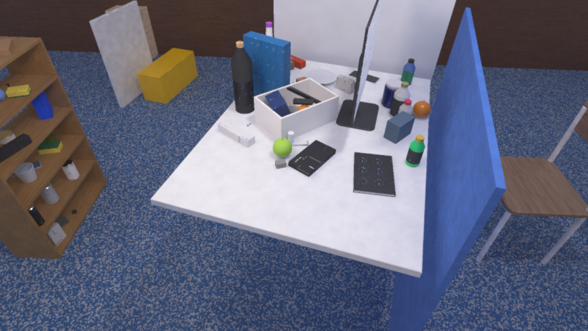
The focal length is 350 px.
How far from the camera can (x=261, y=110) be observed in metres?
1.456

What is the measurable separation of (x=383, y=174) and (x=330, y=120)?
0.381m

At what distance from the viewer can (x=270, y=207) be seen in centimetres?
116.9

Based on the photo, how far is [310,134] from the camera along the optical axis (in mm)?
1481

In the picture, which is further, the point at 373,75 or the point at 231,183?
the point at 373,75

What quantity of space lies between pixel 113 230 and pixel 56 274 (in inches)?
14.29

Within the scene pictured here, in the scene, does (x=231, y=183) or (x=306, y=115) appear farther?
(x=306, y=115)

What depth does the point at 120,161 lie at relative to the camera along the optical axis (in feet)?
8.654

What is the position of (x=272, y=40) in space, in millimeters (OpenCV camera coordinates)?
(-92, -522, 1466)

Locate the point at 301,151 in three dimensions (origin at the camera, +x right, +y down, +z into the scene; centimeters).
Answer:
(2.9, -5.5, 136.0)

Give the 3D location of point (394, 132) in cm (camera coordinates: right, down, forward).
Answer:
(40.7, -13.1, 142.0)

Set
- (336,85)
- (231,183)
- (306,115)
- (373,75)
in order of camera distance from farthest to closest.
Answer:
(373,75), (336,85), (306,115), (231,183)

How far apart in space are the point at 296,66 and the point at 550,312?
1864 millimetres

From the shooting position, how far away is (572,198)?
181.2cm

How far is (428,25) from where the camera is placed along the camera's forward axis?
5.756 feet

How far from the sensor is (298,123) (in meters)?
1.424

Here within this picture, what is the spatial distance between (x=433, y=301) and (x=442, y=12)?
1350 mm

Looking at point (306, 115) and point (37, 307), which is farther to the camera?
point (37, 307)

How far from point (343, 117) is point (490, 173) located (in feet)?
2.747

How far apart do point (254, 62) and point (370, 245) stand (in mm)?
942

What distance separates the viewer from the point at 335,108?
4.978 feet

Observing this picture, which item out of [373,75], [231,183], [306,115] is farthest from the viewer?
[373,75]

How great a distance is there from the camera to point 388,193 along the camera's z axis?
1216 millimetres
